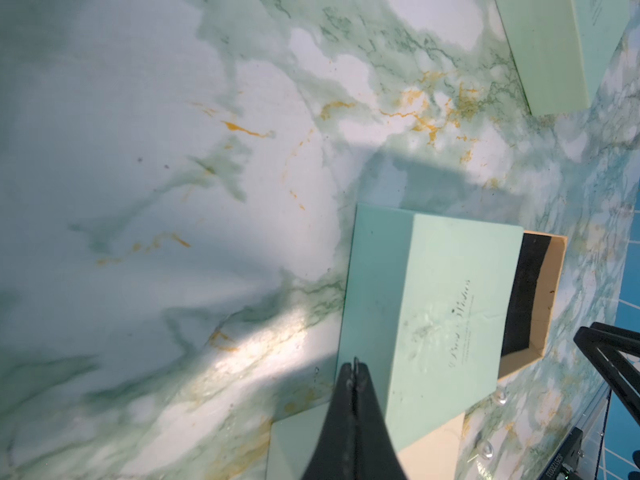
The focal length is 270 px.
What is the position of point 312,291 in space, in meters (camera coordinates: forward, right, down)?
(0.122, -0.003, 0.021)

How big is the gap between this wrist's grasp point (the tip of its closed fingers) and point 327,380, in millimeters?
42

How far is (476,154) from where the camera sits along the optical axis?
165 millimetres

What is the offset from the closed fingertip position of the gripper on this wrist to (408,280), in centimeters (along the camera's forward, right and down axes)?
(0.4, 2.5, -3.2)

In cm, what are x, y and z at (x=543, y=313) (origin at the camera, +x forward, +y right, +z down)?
(19.4, 17.3, 5.3)

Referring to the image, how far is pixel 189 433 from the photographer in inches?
4.18

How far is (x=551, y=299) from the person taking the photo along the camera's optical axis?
190 millimetres

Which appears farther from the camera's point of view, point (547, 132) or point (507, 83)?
point (547, 132)

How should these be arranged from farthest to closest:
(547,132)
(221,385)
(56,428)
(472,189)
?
(547,132)
(472,189)
(221,385)
(56,428)

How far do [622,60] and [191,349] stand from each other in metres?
0.506

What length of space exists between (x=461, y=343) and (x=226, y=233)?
0.116 meters

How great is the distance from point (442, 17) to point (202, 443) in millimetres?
212

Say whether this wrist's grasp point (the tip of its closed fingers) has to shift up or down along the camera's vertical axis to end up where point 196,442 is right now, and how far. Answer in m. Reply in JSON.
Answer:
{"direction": "down", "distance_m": 0.024}

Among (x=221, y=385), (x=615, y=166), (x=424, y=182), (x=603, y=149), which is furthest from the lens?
(x=615, y=166)

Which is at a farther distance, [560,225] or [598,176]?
[598,176]

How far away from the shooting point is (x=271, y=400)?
0.121 metres

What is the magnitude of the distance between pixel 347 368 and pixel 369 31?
12.7 cm

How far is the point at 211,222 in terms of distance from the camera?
3.81 inches

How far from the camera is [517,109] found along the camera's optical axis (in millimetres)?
181

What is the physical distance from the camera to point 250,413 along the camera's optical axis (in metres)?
0.117

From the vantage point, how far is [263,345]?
0.115 metres

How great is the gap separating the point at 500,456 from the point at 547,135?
11.57 inches

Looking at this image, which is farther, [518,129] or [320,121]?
[518,129]

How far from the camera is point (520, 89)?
17.9cm

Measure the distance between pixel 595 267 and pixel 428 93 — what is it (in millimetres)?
413

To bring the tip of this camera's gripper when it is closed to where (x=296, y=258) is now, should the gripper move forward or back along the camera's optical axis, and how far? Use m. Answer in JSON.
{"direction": "forward", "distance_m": 0.018}

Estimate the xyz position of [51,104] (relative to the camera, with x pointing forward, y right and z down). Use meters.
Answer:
(0.074, -0.068, -0.033)
